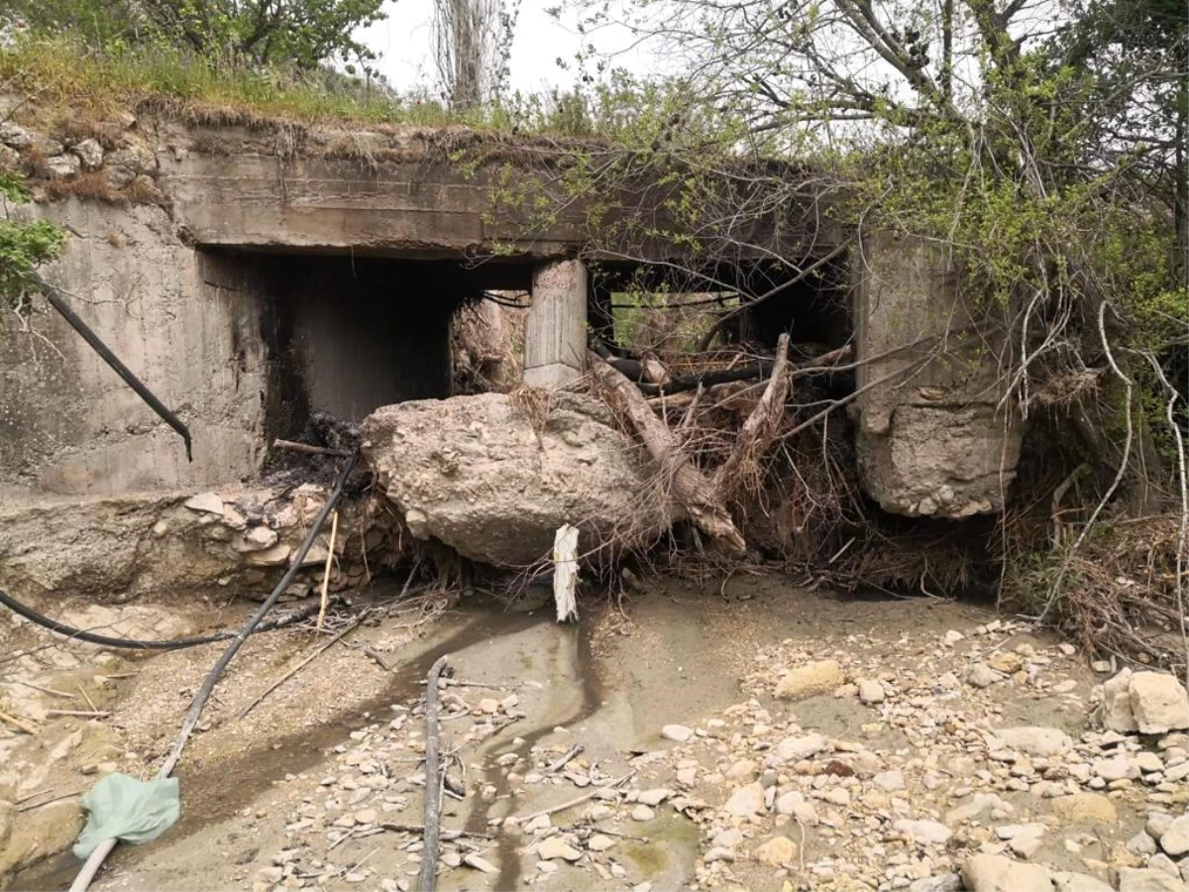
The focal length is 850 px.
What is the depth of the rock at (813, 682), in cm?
425.4
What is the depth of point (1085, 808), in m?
3.068
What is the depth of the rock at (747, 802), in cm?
340.4
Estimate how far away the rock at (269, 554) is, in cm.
554.3
